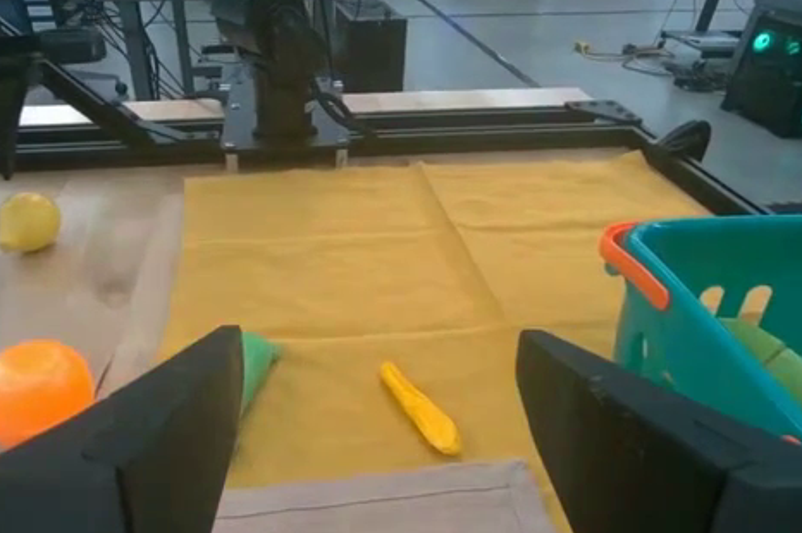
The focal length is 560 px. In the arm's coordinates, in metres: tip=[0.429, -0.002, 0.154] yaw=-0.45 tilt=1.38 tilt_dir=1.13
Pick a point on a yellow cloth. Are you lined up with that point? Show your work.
Yellow cloth: pixel (376, 263)
Going straight down, the gripper lands: below the image
Gap right in the image ≈ 0.017 m
Gap up in the image ≈ 0.268 m
Image right, in the arm's axes = (cos(yaw), sin(yaw)) = (cos(-0.45), sin(-0.45)) = (0.900, -0.435)
Image up, in the arm's axes = (-sin(yaw), cos(yaw)) = (0.435, 0.900)
Move = gap right · image right + gap up · image up = 0.017 · (0.900, -0.435) + 0.268 · (0.435, 0.900) = (0.132, 0.234) m
Target = tip + move = (0.429, -0.002) + (0.132, 0.234) = (0.561, 0.232) m
Distance to move = √(0.132² + 0.234²) = 0.269 m
Lined up (within 0.02 m)? 0.269 ≥ 0.02, so no
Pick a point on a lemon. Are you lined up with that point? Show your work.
Lemon: pixel (28, 219)
Going straight down, the gripper lands: below the image
Gap right in the image ≈ -0.235 m
Gap up in the image ≈ 0.277 m
Image right, in the arm's axes = (cos(yaw), sin(yaw)) = (cos(-0.45), sin(-0.45)) = (0.900, -0.435)
Image up, in the arm's axes = (-sin(yaw), cos(yaw)) = (0.435, 0.900)
Move = gap right · image right + gap up · image up = -0.235 · (0.900, -0.435) + 0.277 · (0.435, 0.900) = (-0.091, 0.352) m
Target = tip + move = (0.429, -0.002) + (-0.091, 0.352) = (0.338, 0.350) m
Distance to move = √((-0.091)² + 0.352²) = 0.364 m
Lined up (within 0.02 m)? 0.364 ≥ 0.02, so no
